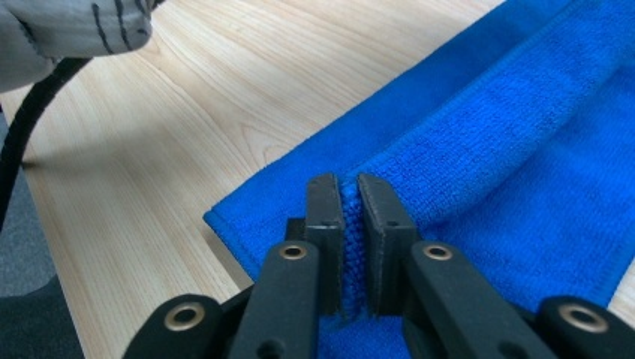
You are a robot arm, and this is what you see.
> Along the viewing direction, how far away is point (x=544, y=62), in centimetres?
15cm
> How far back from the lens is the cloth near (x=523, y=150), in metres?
0.13m
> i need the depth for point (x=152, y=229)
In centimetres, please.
18cm
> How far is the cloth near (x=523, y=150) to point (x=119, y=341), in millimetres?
191mm
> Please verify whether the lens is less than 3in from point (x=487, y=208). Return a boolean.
False
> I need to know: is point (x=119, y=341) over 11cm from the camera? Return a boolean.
True
